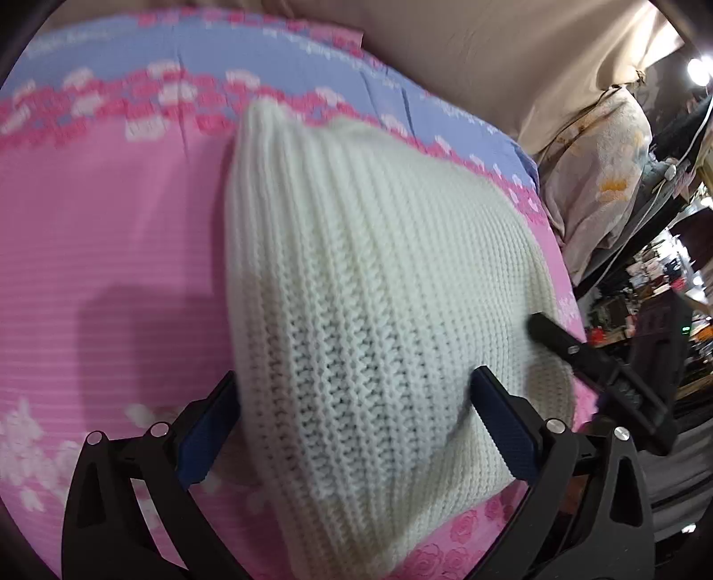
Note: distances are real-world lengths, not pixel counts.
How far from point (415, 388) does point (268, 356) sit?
0.179 ft

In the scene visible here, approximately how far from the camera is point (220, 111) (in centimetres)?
17.6

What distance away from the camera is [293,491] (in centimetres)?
8.2

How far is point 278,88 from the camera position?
0.223 metres

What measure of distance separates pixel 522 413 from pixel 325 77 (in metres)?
0.385

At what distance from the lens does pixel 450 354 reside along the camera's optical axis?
0.108 m

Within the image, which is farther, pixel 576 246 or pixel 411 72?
pixel 576 246

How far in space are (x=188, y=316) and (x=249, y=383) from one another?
0.195 feet

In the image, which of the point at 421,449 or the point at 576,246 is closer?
the point at 421,449

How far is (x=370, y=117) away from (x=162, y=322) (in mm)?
313

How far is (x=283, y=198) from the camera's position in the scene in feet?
0.347

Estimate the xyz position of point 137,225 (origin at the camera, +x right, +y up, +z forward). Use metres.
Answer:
(-0.126, 0.041, 0.120)

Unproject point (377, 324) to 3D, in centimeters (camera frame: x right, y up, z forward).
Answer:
(0.8, -1.0, 9.6)

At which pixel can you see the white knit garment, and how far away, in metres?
(356, 289), 0.097 metres

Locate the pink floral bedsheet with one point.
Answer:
(110, 223)

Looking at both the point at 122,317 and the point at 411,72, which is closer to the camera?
the point at 122,317

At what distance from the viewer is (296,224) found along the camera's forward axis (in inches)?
4.00

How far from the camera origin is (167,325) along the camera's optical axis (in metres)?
0.116

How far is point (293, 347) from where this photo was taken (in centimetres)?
9.0
